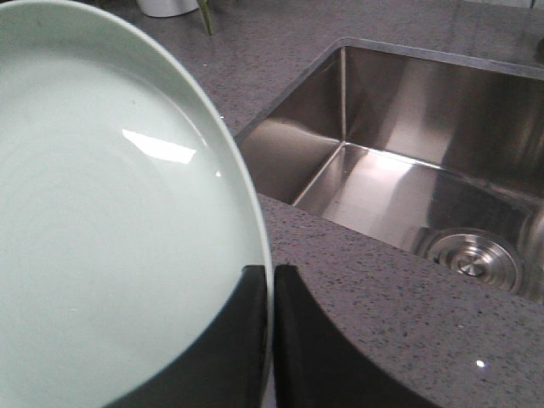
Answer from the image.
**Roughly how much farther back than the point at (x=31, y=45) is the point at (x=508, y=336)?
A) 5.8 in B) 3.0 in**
A

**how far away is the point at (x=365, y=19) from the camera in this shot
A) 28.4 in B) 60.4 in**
A

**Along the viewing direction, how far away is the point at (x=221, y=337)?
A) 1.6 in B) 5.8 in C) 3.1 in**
C

